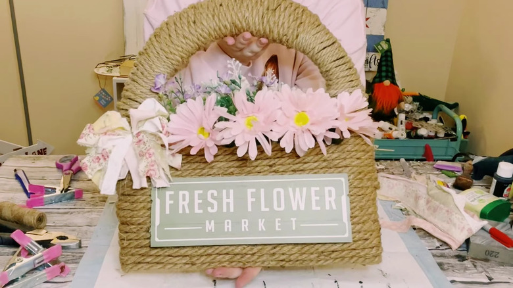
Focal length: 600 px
Taking depth into account, the floral fabric scrap at pixel (128, 148) and the plastic container at pixel (420, 144) are 0.944 m apart.
Given the plastic container at pixel (420, 144) and the floral fabric scrap at pixel (128, 148), the farther one from the lens is the plastic container.
The z-distance from the camera to the scrap fabric piece at pixel (430, 208) is 1.025 m.
In this image, the depth of the point at (47, 30) is roughly 1.995 m.
